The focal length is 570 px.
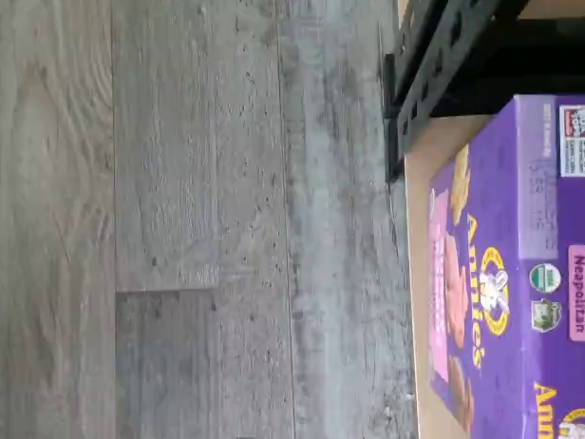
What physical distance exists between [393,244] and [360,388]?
11.8 cm

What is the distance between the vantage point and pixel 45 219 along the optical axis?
484 millimetres

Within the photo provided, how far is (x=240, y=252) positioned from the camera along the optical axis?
1.555ft

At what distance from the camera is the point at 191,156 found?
48.5 cm

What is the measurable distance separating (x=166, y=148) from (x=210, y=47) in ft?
0.311

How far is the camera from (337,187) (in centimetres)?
47.7

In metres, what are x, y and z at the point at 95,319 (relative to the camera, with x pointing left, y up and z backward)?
(0.162, -0.082, -0.473)

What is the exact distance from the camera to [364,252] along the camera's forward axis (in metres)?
0.469

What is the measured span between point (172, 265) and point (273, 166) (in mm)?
117

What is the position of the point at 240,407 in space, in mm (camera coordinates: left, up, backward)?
(42, -150, -459)

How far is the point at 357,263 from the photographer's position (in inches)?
18.44

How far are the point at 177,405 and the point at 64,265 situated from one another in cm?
14.8

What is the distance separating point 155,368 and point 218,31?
28.8 centimetres

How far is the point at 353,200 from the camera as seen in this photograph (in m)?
0.475

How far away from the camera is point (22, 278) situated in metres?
0.480

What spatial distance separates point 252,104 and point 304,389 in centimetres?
24.0

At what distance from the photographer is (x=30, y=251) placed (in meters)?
0.482

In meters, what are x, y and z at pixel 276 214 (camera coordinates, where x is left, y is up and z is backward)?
(0.013, 0.004, -0.476)
